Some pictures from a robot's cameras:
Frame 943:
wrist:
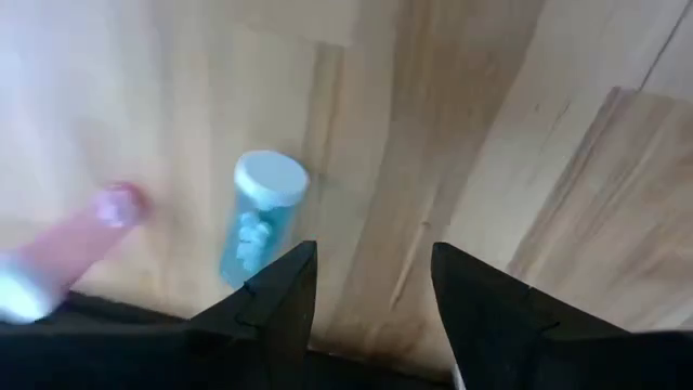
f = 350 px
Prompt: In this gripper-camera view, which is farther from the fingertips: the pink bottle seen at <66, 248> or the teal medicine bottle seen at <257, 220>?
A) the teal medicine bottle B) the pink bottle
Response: B

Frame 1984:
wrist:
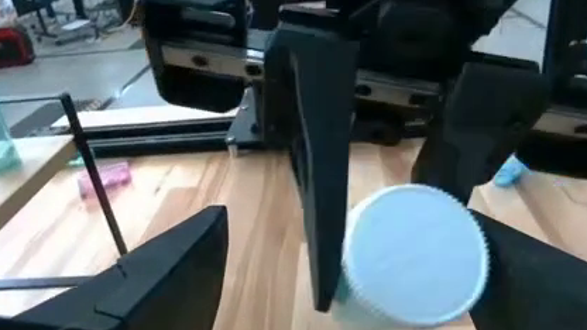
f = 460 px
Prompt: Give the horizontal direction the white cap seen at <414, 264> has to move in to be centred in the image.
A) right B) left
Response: B

